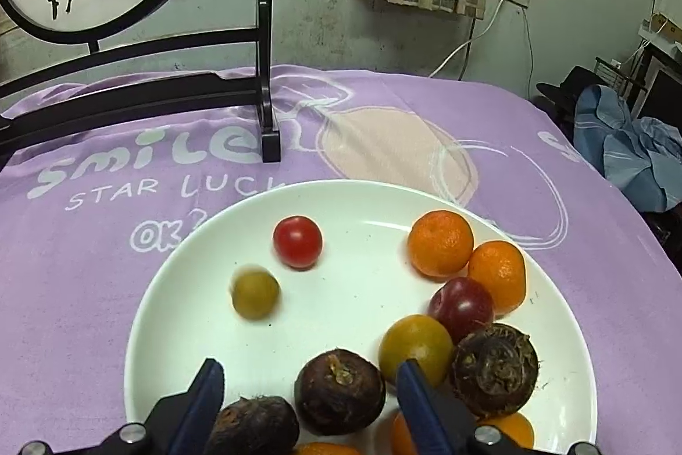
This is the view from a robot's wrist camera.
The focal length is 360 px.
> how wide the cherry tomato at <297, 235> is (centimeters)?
Roughly 2.9 cm.
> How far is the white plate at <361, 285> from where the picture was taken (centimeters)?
Looks like 22.1 cm.
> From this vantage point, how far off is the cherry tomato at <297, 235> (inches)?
8.3 in, roughly.
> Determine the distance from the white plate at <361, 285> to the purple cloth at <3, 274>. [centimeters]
Somewhere around 27.2 cm.
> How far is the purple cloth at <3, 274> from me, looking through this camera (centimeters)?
That's 20.4 cm.
